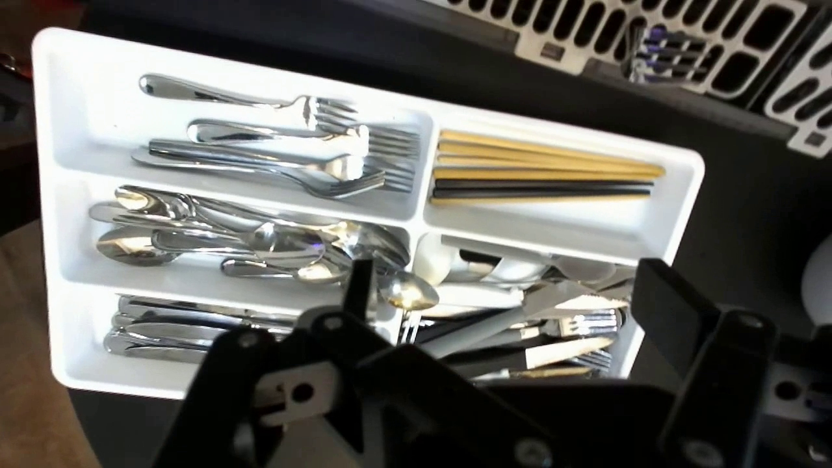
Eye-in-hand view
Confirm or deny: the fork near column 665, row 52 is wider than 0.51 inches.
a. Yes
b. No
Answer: a.
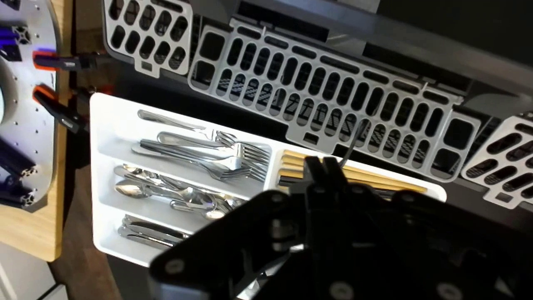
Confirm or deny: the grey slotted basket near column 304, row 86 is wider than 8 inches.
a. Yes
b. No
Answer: b.
